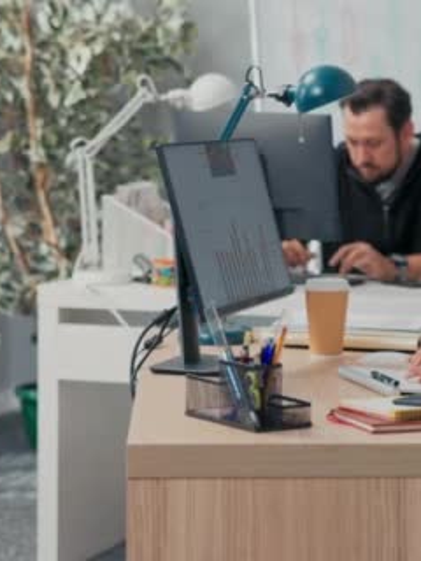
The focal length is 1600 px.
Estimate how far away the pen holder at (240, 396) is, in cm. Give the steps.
Opposite edges: (185, 394), (311, 404)
True size across the line of sight ≈ 16.7 cm
Apparent size = √((311 − 185)² + (404 − 394)²) = 126 px
Distance from the camera = focal length × true size / apparent size = 1600 × 16.7 / 126 = 212.1 cm
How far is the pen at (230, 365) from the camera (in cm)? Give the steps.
Opposite edges: (213, 302), (251, 427)
True size across the line of sight ≈ 17.2 cm
Apparent size = √((251 − 213)² + (427 − 302)²) = 131 px
Distance from the camera = focal length × true size / apparent size = 1600 × 17.2 / 131 = 210.1 cm
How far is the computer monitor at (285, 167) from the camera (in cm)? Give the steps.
Opposite edges: (287, 112), (287, 239)
True size across the line of sight ≈ 27.7 cm
Apparent size = 239 − 112 = 127 px
Distance from the camera = focal length × true size / apparent size = 1600 × 27.7 / 127 = 349.0 cm
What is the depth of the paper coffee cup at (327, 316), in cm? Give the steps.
Opposite edges: (327, 276), (327, 356)
True size across the line of sight ≈ 13.9 cm
Apparent size = 356 − 276 = 80 px
Distance from the camera = focal length × true size / apparent size = 1600 × 13.9 / 80 = 278.0 cm
